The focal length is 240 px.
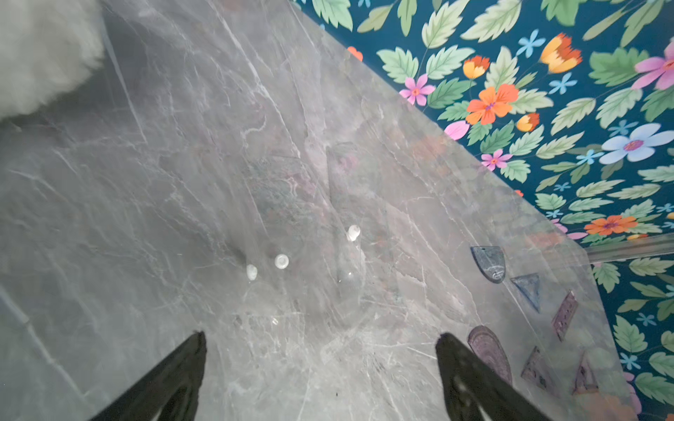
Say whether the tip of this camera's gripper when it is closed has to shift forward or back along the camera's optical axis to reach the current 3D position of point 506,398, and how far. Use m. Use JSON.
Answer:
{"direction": "back", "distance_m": 0.033}

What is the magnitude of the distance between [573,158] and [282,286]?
0.633 meters

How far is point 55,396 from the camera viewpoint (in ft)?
0.429

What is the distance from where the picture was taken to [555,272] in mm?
515

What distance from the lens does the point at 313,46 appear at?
1.148ft

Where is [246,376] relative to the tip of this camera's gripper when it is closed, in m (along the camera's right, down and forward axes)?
(-0.060, 0.066, 0.082)

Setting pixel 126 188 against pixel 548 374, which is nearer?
pixel 126 188

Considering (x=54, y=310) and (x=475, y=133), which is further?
(x=475, y=133)

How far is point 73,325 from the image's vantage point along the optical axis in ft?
0.468

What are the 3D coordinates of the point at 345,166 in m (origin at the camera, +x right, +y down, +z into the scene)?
(0.025, -0.054, 0.301)

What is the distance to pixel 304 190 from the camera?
10.13 inches

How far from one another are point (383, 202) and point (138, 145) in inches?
10.34

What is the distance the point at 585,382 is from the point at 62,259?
2.432ft

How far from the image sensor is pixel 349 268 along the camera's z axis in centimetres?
25.4

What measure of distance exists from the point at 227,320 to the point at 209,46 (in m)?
0.264

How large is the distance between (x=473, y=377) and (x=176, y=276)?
0.188 m

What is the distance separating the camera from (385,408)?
223 mm

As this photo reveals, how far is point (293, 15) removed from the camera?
0.353m

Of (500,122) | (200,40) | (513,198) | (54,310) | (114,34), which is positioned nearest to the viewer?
(54,310)

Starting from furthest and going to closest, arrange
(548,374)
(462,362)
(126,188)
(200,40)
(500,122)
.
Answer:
(500,122) → (548,374) → (200,40) → (126,188) → (462,362)

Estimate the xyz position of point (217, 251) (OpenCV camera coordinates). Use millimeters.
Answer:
(-90, 31, 195)

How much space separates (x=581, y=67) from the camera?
367 mm

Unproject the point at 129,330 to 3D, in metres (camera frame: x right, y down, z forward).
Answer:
(-0.129, 0.073, 0.154)

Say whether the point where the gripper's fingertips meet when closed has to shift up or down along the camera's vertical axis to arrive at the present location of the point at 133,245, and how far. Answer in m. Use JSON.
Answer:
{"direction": "up", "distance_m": 0.028}

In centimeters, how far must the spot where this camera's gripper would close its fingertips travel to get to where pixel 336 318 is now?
14.1

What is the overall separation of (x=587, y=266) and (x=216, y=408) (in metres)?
0.899

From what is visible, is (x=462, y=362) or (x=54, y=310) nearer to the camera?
(x=462, y=362)
